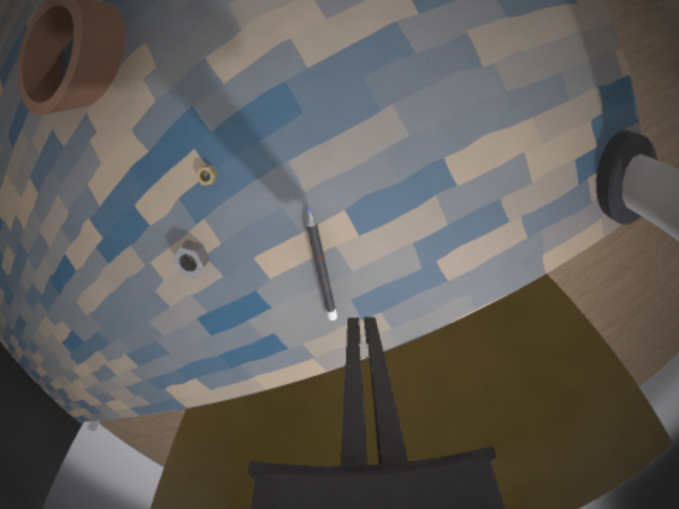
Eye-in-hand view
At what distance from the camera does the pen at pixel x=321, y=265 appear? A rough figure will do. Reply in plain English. The estimated depth of the pen at pixel x=321, y=265 from the camera is 22 cm.
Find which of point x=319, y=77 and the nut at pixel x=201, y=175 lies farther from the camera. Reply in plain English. Comparing how far point x=319, y=77 and the nut at pixel x=201, y=175 are from the camera, the farther is the nut at pixel x=201, y=175.
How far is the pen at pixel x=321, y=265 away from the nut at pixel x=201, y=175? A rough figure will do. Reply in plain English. The pen at pixel x=321, y=265 and the nut at pixel x=201, y=175 sit about 11 cm from each other.
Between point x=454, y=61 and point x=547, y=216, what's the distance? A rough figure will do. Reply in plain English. Measured point to point, point x=454, y=61 and point x=547, y=216 are 15 cm apart.
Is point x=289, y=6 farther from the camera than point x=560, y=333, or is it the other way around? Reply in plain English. Of point x=289, y=6 and point x=560, y=333, the one with the larger depth is point x=560, y=333.
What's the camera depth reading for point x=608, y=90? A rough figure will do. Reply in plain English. The distance from the camera to point x=608, y=90 is 15 cm.
